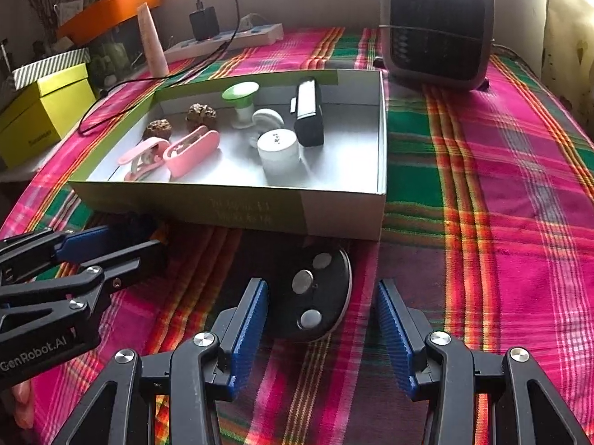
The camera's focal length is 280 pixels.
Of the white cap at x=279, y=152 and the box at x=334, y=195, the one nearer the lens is the box.
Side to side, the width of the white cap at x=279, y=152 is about 1.0 in.
